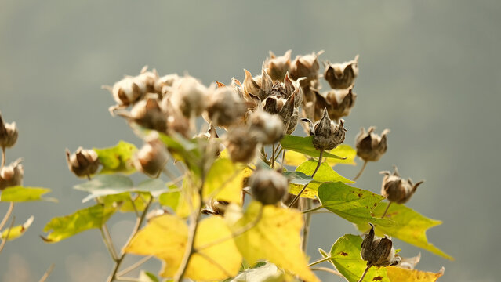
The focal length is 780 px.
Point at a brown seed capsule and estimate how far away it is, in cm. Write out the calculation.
Position in the image: (397, 187)
Edges: (379, 172), (413, 193)
Apparent size = sqrt((413 - 379)^2 + (193 - 172)^2) = 40 px
True size: about 2.8 cm
Distance from the camera = focal length * true size / apparent size = 780 * 2.8 / 40 = 54.6 cm
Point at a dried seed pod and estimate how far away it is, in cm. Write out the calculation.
Position in the image: (378, 251)
Edges: (364, 238), (395, 265)
Apparent size = sqrt((395 - 364)^2 + (265 - 238)^2) = 41 px
True size: about 2.4 cm
Distance from the camera = focal length * true size / apparent size = 780 * 2.4 / 41 = 45.7 cm
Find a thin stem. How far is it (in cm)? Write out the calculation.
Position in the image: (306, 184)
Edges: (289, 207), (323, 150)
Apparent size = sqrt((323 - 289)^2 + (207 - 150)^2) = 66 px
True size: about 3.9 cm
Distance from the camera = focal length * true size / apparent size = 780 * 3.9 / 66 = 46.1 cm
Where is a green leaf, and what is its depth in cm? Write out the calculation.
Position in the image: (407, 226)
Edges: (373, 211), (453, 258)
Apparent size = sqrt((453 - 373)^2 + (258 - 211)^2) = 93 px
True size: about 6.8 cm
Distance from the camera = focal length * true size / apparent size = 780 * 6.8 / 93 = 57.0 cm
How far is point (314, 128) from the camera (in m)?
0.460
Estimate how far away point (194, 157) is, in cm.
33.1
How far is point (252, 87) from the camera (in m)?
0.460
